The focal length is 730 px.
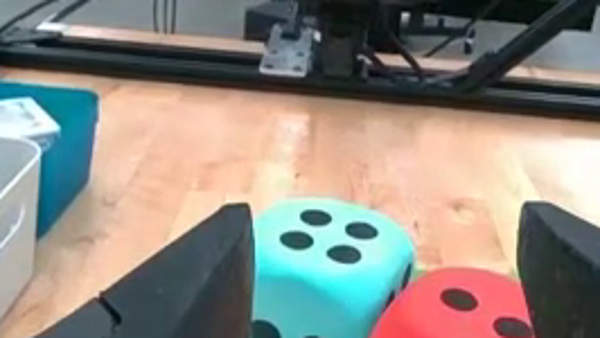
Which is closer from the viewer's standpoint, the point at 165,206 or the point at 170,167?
the point at 165,206

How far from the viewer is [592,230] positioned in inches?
3.62

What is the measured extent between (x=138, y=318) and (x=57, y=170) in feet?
1.50

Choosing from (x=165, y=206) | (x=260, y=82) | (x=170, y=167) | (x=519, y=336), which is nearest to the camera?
(x=519, y=336)

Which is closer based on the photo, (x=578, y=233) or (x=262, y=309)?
(x=578, y=233)

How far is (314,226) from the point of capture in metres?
0.39

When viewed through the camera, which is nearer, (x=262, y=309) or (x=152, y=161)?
(x=262, y=309)

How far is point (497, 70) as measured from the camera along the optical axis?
77.7cm

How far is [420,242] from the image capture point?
0.53 meters

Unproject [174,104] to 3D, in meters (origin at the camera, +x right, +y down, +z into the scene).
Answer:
(-0.125, -0.065, 0.733)

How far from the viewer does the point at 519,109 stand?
2.543ft

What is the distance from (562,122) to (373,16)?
0.23m

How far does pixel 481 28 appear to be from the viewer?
3.560 ft

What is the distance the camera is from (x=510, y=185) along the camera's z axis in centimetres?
62.1

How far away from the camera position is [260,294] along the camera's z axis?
14.18 inches

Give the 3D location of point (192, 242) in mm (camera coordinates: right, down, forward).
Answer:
(-13, 9, 92)

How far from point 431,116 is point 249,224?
0.67m

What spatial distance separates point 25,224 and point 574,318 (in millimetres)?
383

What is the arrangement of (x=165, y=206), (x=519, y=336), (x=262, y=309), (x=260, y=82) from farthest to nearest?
(x=260, y=82) > (x=165, y=206) > (x=262, y=309) > (x=519, y=336)

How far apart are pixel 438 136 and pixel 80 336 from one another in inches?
25.99

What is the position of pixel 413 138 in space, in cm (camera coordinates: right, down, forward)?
(10.9, -3.0, 69.8)

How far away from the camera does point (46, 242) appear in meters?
0.50

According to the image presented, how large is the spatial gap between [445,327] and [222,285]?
0.813ft
